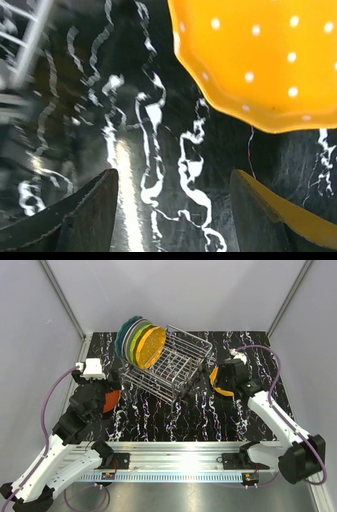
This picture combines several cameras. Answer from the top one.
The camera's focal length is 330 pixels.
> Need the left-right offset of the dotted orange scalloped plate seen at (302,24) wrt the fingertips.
right by 10.3 cm
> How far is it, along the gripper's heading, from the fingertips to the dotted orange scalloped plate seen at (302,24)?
15.4 cm
